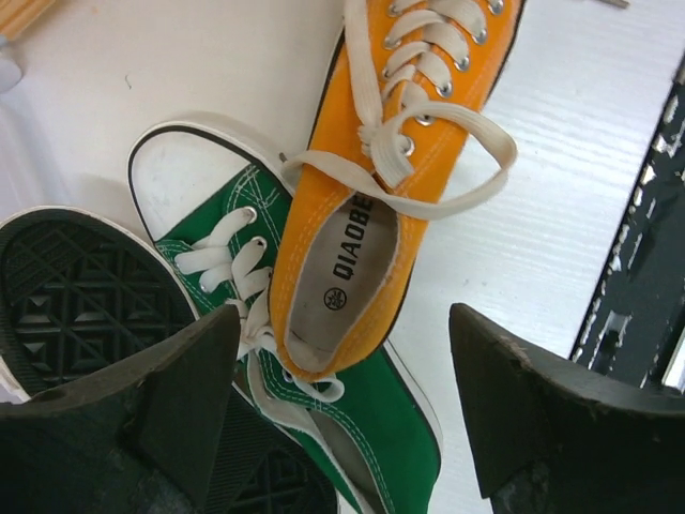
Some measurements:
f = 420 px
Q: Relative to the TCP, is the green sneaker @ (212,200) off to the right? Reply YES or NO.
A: NO.
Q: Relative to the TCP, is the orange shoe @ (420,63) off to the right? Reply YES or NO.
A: YES.
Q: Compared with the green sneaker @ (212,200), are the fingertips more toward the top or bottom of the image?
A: Bottom.
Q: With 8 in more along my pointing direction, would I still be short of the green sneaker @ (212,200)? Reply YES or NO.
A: NO.
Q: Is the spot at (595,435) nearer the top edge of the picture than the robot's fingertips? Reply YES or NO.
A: NO.
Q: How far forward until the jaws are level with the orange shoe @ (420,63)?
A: 0.092 m.
